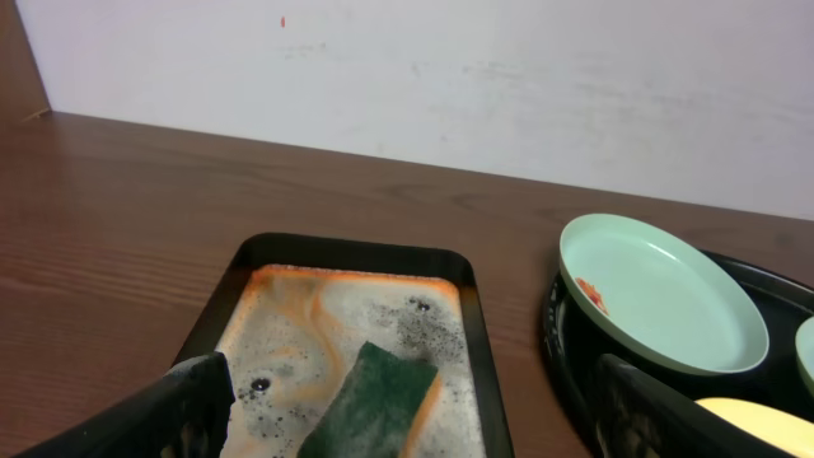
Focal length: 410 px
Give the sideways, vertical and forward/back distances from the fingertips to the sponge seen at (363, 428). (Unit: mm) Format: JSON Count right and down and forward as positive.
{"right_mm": -25, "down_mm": 121, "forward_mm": 81}
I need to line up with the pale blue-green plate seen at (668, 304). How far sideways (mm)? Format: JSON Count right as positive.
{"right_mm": 236}
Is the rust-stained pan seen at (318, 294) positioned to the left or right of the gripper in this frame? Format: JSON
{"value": "left"}
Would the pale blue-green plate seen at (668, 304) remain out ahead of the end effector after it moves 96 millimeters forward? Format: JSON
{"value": true}
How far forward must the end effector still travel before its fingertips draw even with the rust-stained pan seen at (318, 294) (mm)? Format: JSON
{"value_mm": 203}
